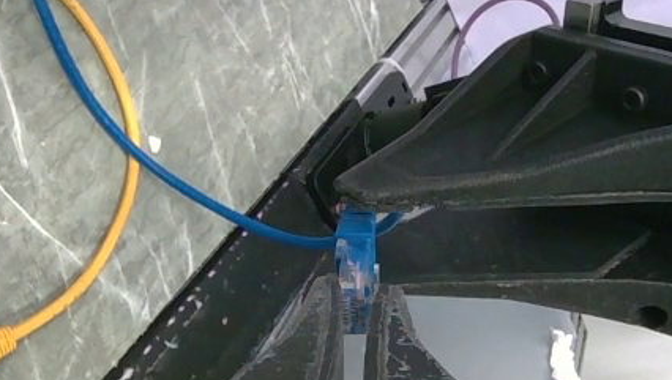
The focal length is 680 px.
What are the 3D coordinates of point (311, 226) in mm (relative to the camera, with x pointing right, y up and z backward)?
(-17, -27, -506)

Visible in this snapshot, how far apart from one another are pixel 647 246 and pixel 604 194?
0.026 metres

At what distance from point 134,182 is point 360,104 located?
26.1 centimetres

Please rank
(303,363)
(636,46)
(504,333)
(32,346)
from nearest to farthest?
(303,363) → (636,46) → (32,346) → (504,333)

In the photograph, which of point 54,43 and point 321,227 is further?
point 321,227

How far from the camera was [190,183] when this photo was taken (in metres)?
0.420

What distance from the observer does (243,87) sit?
47.6 centimetres

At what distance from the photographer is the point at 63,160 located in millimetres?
354

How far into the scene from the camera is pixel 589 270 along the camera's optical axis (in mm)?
166

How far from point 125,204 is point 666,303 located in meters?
0.286

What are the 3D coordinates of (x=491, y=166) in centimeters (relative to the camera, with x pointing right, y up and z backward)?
(3.9, 0.6, -16.6)

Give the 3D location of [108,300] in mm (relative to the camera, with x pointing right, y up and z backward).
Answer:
(-116, -57, -358)

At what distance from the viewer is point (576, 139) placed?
17.1 centimetres

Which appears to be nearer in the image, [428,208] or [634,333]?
[428,208]

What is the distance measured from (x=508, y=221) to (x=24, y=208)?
0.807 feet

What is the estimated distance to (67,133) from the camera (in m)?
0.359

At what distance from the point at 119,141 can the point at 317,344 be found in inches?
12.03

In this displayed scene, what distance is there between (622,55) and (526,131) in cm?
3.3

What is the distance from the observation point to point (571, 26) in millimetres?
197

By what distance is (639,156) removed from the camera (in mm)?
152

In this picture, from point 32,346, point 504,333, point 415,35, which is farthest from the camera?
point 504,333

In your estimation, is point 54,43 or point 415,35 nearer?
point 54,43

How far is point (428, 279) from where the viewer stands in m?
0.167
